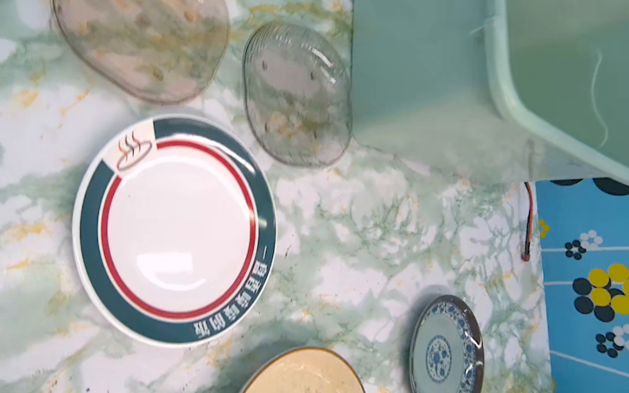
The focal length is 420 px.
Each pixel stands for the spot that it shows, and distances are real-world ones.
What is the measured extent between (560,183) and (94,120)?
31.95 inches

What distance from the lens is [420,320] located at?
1.767 feet

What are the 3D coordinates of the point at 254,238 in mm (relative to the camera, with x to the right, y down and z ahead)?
(-60, 38, 407)

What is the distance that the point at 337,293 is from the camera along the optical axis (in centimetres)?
48.0

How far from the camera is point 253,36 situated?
433 millimetres

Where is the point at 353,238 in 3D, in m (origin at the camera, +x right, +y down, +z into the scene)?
(0.042, 0.046, 0.507)

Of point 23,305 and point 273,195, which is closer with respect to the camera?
point 23,305

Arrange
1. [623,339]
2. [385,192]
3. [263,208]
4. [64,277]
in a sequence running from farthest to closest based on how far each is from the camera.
1. [623,339]
2. [385,192]
3. [263,208]
4. [64,277]

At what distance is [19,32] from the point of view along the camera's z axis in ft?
0.955

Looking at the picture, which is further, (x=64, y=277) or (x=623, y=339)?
(x=623, y=339)

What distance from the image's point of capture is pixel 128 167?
336 mm

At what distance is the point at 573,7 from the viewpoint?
0.611 meters

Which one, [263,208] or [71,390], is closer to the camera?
[71,390]

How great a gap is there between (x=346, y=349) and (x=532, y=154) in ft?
0.894

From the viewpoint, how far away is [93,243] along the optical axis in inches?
12.05

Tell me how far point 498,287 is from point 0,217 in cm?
67.5

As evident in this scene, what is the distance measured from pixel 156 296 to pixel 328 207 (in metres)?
0.219

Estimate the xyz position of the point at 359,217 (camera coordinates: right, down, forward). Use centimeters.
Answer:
(5.0, 2.3, 51.7)

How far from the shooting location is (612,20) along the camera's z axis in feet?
2.079

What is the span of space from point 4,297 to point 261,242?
218 mm

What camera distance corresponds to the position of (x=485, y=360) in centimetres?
61.4

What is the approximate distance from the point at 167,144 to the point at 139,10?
0.116 metres

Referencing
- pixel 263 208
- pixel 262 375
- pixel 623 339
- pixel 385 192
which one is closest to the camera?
pixel 262 375
